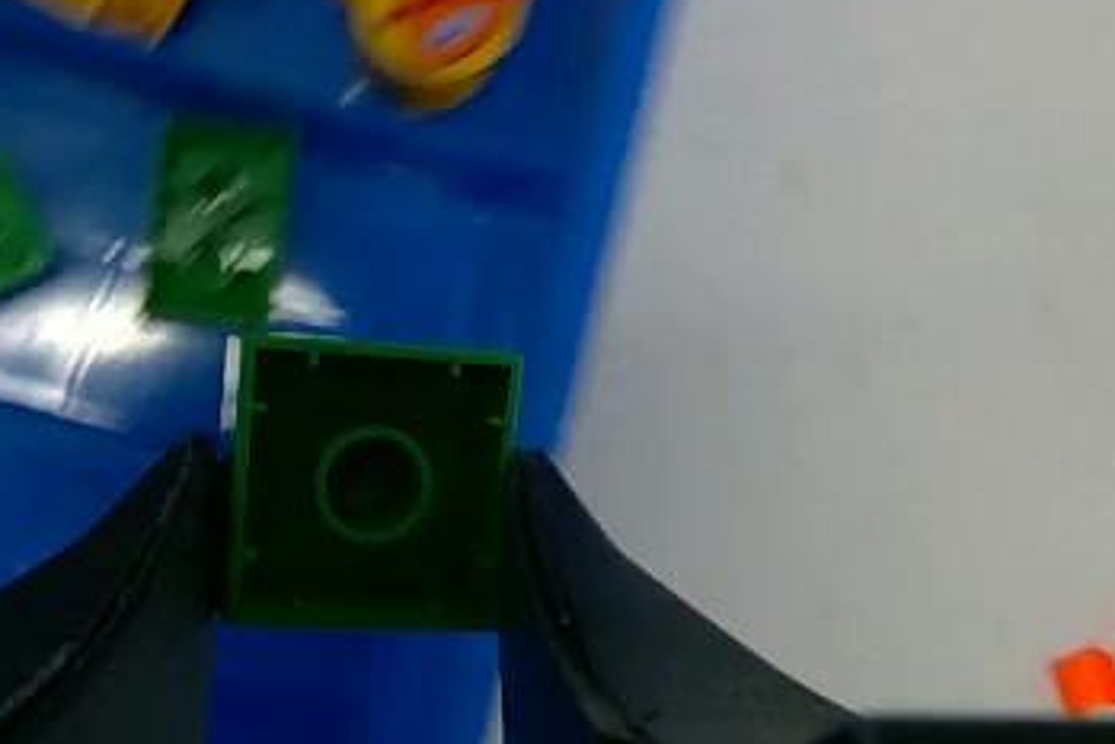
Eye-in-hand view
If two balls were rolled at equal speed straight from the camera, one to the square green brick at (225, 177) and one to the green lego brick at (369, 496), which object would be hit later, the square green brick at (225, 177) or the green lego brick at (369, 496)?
The square green brick

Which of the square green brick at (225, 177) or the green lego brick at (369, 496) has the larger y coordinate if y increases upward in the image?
The square green brick

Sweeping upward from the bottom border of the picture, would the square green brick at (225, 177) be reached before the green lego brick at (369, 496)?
No

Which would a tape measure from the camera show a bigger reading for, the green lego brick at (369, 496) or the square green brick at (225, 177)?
The square green brick

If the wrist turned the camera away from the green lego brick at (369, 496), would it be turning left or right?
Right

